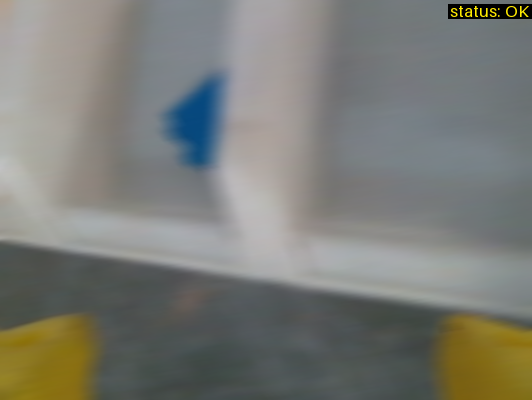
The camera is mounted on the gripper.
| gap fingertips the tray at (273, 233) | 9.7cm |
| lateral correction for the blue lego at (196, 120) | left |
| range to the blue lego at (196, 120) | 23.5cm |
